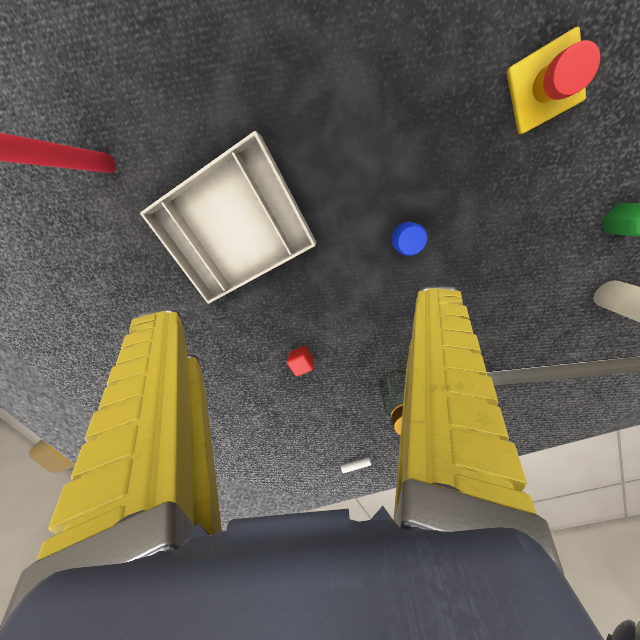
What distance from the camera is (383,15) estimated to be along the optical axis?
0.258m

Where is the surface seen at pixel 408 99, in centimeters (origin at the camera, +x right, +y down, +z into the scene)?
(9.8, -24.3, 28.5)

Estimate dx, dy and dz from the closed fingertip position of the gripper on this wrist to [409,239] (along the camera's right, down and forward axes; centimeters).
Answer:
(12.1, -10.6, 17.4)

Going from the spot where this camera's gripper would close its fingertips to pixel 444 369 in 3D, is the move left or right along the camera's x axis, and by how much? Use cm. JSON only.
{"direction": "right", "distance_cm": 5.0}

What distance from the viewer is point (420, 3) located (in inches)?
9.95

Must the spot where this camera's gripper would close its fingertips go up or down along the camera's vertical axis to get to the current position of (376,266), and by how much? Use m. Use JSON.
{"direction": "up", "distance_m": 0.082}

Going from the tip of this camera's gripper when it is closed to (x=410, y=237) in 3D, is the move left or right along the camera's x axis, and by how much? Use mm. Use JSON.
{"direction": "right", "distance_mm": 122}

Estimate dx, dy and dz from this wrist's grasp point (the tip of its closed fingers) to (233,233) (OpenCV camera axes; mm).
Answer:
(-108, -124, 206)

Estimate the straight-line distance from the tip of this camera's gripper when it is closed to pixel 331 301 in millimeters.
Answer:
249

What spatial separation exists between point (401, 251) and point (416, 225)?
3.4 cm

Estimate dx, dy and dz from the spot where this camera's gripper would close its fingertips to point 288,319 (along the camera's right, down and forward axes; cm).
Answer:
(-4.0, -0.7, 26.2)

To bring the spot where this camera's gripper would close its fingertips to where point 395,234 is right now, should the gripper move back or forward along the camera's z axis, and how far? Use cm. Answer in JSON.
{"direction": "forward", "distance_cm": 18.3}

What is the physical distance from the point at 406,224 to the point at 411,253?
0.036 metres

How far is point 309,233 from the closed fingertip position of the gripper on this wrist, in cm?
21.6

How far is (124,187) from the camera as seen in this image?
0.338 metres

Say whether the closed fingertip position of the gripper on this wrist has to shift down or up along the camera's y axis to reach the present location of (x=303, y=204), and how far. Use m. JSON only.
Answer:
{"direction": "up", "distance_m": 0.156}

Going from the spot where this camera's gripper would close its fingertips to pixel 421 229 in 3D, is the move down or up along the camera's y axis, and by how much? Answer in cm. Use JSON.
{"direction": "up", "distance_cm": 11.6}

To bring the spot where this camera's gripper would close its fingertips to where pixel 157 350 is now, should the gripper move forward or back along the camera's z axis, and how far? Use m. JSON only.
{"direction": "back", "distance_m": 0.045}

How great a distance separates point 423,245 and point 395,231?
0.132 ft

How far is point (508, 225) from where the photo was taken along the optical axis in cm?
33.3
